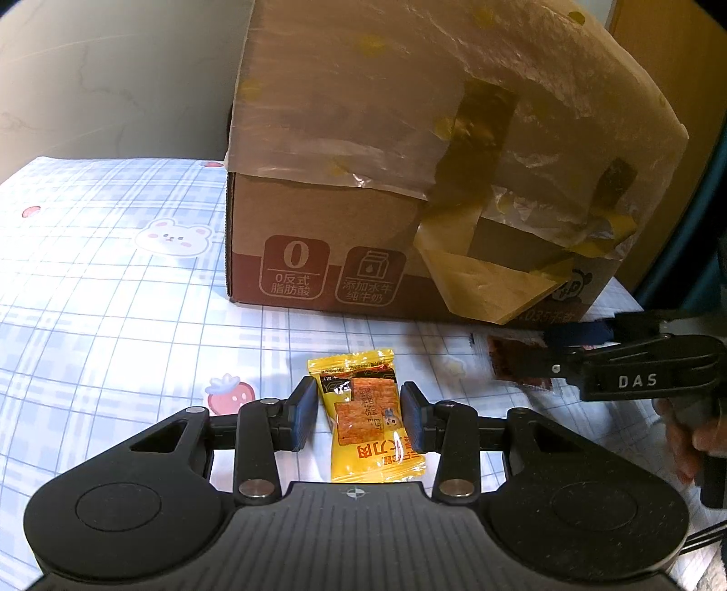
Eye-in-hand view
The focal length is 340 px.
What margin of depth does the large cardboard box at column 326, row 218 have over the yellow snack packet at column 364, row 418? [millimeters] Answer in a sentence. Depth difference is 30 millimetres.
From the blue plaid tablecloth at column 113, row 296, how far is the large cardboard box at column 326, row 218? [millimeters] Tell me briefly. ~150 millimetres
Relative to the camera, is the surface at column 127, row 265 nearer than the surface at column 262, row 474? Answer yes or no. No
